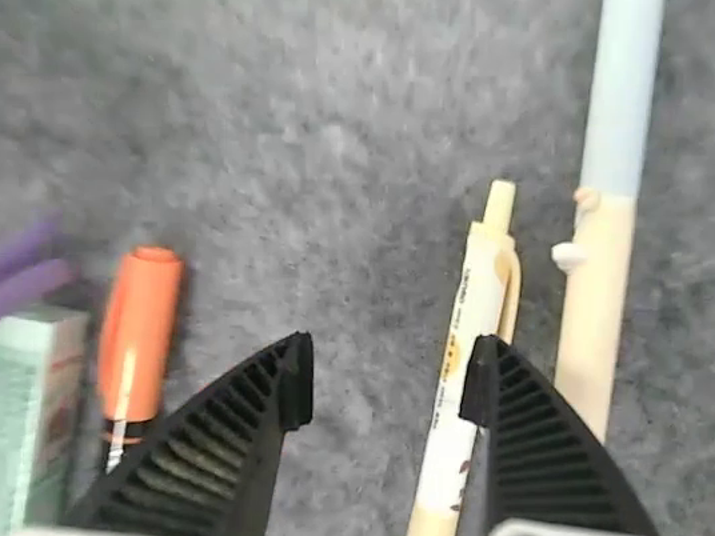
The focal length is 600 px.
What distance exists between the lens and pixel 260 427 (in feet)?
0.334

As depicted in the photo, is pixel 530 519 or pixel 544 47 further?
pixel 544 47

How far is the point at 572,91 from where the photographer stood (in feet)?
0.454

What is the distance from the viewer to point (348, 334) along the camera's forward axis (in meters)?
0.148

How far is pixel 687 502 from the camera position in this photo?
0.143 meters

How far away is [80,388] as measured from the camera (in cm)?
15.5

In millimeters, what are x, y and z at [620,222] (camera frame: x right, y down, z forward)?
(57, -10, 130)

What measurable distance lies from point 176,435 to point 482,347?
6.1 centimetres

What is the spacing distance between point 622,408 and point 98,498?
4.52 inches

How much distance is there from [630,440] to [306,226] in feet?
0.305

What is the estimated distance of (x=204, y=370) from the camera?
0.500 ft

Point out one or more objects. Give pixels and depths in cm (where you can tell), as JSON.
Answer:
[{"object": "cream pen", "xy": [451, 399]}, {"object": "orange marker", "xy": [142, 322], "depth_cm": 14.2}]

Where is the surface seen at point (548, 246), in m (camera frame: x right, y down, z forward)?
(0.045, -0.005, 0.141)

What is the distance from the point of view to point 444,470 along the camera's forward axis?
0.459ft

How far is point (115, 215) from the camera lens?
151 millimetres

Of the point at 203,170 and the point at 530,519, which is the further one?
the point at 203,170

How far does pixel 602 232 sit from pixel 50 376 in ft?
0.425
